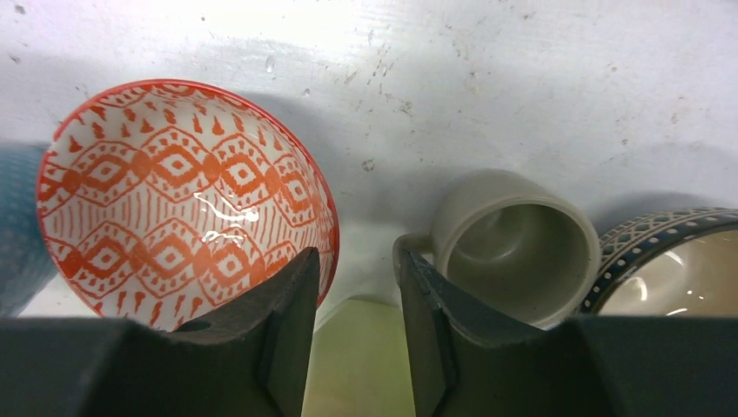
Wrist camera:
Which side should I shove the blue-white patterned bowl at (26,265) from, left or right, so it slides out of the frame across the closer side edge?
Right.
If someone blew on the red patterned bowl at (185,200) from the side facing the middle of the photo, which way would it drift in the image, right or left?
Left.
